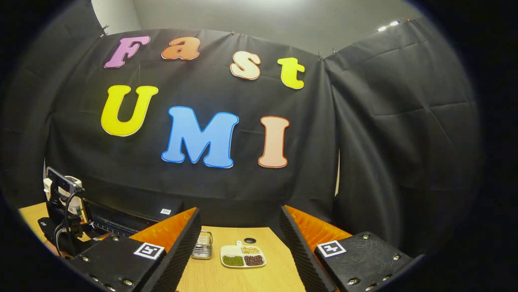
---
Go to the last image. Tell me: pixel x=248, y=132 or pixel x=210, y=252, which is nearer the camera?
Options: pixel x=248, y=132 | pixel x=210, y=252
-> pixel x=210, y=252
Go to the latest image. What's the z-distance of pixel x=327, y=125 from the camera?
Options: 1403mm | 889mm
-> 889mm
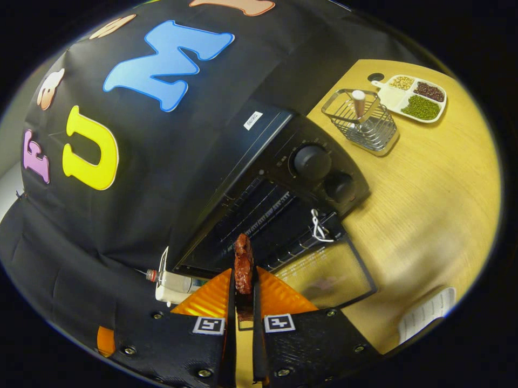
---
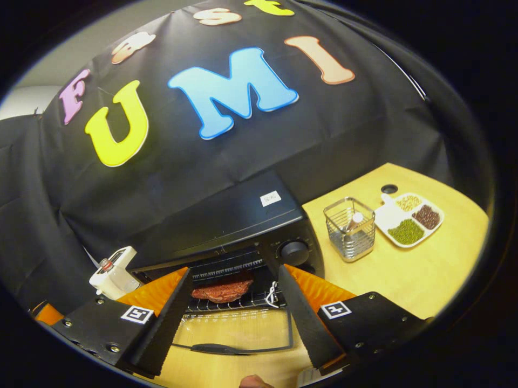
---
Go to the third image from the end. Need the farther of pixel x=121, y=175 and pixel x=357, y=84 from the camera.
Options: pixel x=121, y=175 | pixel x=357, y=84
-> pixel x=357, y=84
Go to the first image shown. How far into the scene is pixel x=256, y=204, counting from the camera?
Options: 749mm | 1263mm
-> 749mm
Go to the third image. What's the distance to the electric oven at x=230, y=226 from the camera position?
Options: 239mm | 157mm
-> 239mm
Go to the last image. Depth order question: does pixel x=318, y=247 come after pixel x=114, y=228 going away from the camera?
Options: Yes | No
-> No
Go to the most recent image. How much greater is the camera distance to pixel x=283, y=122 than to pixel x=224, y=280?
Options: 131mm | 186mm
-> 186mm
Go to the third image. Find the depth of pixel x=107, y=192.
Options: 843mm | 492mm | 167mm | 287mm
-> 492mm
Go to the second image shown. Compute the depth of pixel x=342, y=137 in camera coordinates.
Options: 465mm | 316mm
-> 316mm
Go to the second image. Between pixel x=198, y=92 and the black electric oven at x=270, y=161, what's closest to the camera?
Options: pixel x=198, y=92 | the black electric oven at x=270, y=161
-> the black electric oven at x=270, y=161
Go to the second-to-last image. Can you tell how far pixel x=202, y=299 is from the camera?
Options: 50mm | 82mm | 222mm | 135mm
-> 82mm
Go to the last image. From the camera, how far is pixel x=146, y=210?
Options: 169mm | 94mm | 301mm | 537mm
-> 537mm
